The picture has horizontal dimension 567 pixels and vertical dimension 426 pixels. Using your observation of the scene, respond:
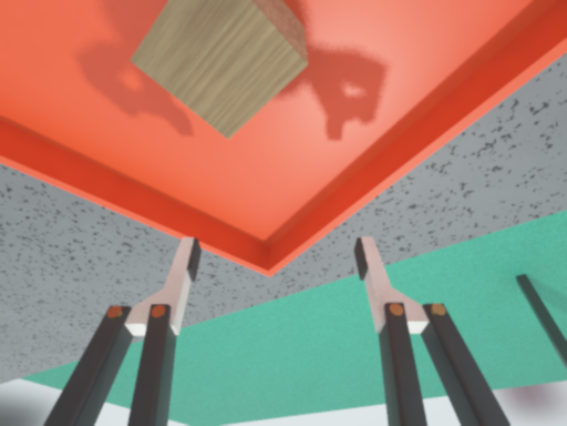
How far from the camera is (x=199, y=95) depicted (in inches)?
4.31

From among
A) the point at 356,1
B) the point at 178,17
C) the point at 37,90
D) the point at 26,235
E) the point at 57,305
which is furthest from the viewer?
the point at 57,305

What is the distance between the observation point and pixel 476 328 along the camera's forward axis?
2424 mm

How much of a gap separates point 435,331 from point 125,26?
6.62 inches

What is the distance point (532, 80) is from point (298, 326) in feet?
8.181

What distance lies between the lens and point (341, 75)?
0.472ft

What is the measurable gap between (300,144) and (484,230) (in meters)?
0.150

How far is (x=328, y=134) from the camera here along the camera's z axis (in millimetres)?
166

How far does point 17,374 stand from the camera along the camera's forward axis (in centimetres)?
46.6

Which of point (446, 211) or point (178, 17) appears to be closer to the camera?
point (178, 17)

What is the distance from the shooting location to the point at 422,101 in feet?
0.498

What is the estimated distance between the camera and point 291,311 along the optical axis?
227.5cm

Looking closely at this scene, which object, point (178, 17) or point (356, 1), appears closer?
point (178, 17)

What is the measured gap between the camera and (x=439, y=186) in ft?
0.636

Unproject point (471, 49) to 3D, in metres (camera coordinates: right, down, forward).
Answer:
(0.080, -0.070, 0.135)

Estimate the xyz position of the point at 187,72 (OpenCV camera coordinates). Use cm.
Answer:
(-3.2, -4.6, 10.4)

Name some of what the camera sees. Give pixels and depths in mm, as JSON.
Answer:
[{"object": "cube", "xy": [224, 57], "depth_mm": 100}]

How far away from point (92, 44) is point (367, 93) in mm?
124
